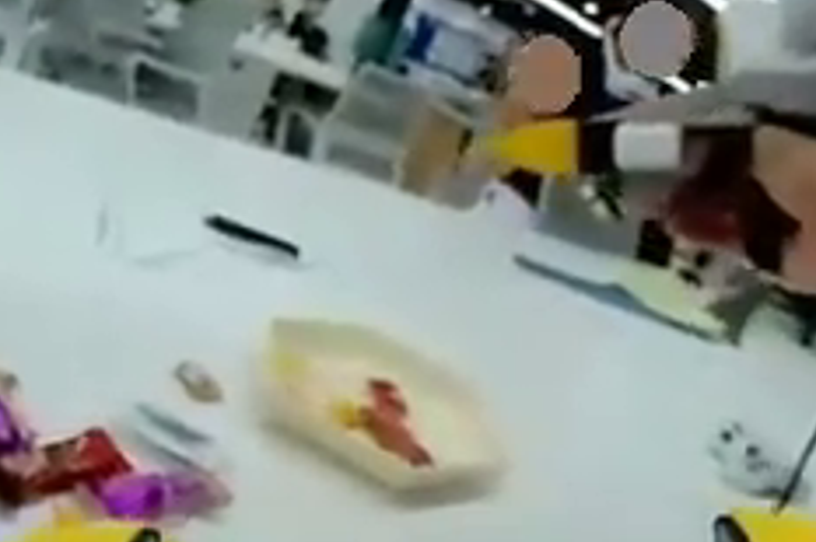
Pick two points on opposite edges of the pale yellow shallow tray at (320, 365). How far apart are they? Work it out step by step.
True span ≈ 20.5 cm
Edges: (268, 346), (499, 472)
Span in the image = √((499 - 268)² + (472 - 346)²) = 263 px
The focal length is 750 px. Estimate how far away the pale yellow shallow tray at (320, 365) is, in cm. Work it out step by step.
Distance = focal length × true span / span in the image = 750 × 20.5 / 263 = 58.5 cm
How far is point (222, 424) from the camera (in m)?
0.47
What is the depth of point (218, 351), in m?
0.56
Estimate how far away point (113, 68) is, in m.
2.53
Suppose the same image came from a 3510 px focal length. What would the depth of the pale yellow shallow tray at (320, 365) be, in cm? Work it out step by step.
Distance = focal length × true span / span in the image = 3510 × 20.5 / 263 = 273.6 cm
